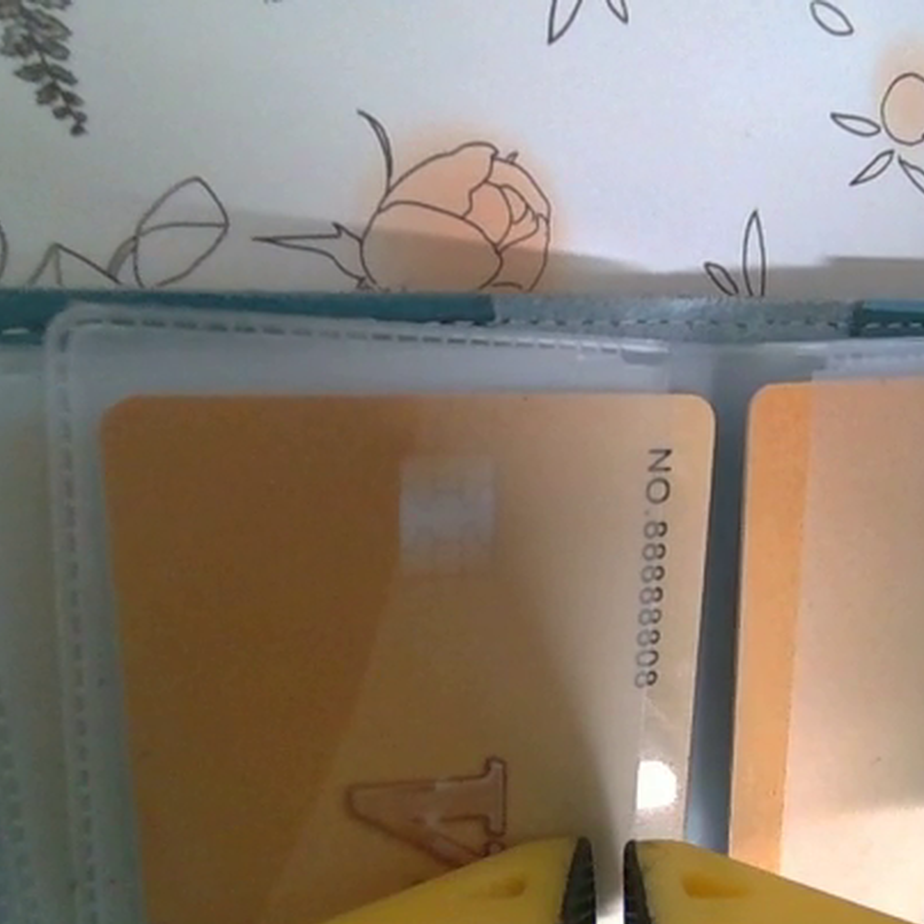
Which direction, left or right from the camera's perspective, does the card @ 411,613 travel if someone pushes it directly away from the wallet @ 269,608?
right
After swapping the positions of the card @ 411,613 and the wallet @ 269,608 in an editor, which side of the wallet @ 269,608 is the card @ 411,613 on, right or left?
left
